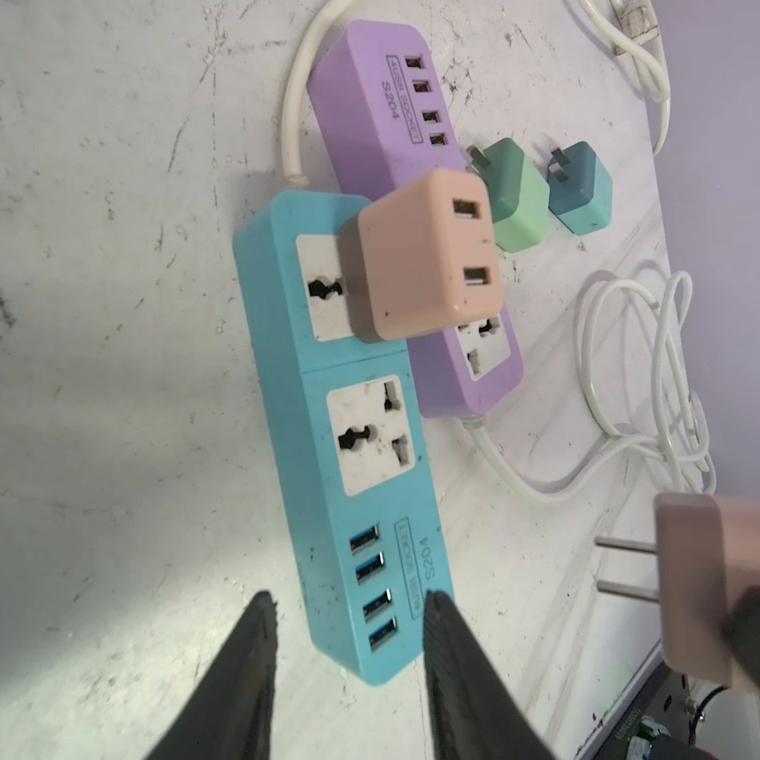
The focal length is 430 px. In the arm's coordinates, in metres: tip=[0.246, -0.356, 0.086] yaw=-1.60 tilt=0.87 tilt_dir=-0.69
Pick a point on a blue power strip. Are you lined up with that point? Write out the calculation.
Blue power strip: at (339, 399)
Where the gripper would land if lowered vertically: (234, 561)
Gap right in the image ~ 0.022 m
Gap up in the image ~ 0.052 m
Image right, in the arm's axes = (cos(yaw), sin(yaw)) = (cos(-1.60), sin(-1.60)) = (-0.029, -1.000)
Image up, in the arm's axes = (-sin(yaw), cos(yaw)) = (1.000, -0.029)
Move = gap right * image right + gap up * image up = 0.022 * (-0.029, -1.000) + 0.052 * (1.000, -0.029) = (0.051, -0.024) m
Goal = tip + move = (0.246, -0.356) + (0.051, -0.024) = (0.297, -0.380) m
Length of the move = sqrt(0.051**2 + (-0.024)**2) = 0.056 m
Lined up (within 0.02 m)? 0.056 >= 0.02, so no
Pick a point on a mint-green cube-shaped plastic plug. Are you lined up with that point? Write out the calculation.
Mint-green cube-shaped plastic plug: at (517, 185)
Where the gripper would land if lowered vertically: (234, 561)
Gap right in the image ~ 0.136 m
Gap up in the image ~ 0.169 m
Image right, in the arm's axes = (cos(yaw), sin(yaw)) = (cos(-1.60), sin(-1.60)) = (-0.029, -1.000)
Image up, in the arm's axes = (-sin(yaw), cos(yaw)) = (1.000, -0.029)
Move = gap right * image right + gap up * image up = 0.136 * (-0.029, -1.000) + 0.169 * (1.000, -0.029) = (0.165, -0.141) m
Goal = tip + move = (0.246, -0.356) + (0.165, -0.141) = (0.411, -0.497) m
Length of the move = sqrt(0.165**2 + (-0.141)**2) = 0.217 m
Lined up (within 0.02 m)? 0.217 >= 0.02, so no
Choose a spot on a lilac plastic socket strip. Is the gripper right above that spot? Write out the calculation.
Lilac plastic socket strip: at (373, 83)
Where the gripper would land if lowered vertically: (234, 561)
Gap right in the image ~ 0.034 m
Gap up in the image ~ 0.170 m
Image right, in the arm's axes = (cos(yaw), sin(yaw)) = (cos(-1.60), sin(-1.60)) = (-0.029, -1.000)
Image up, in the arm's axes = (-sin(yaw), cos(yaw)) = (1.000, -0.029)
Move = gap right * image right + gap up * image up = 0.034 * (-0.029, -1.000) + 0.170 * (1.000, -0.029) = (0.169, -0.039) m
Goal = tip + move = (0.246, -0.356) + (0.169, -0.039) = (0.415, -0.395) m
Length of the move = sqrt(0.169**2 + (-0.039)**2) = 0.173 m
Lined up (within 0.02 m)? 0.173 >= 0.02, so no
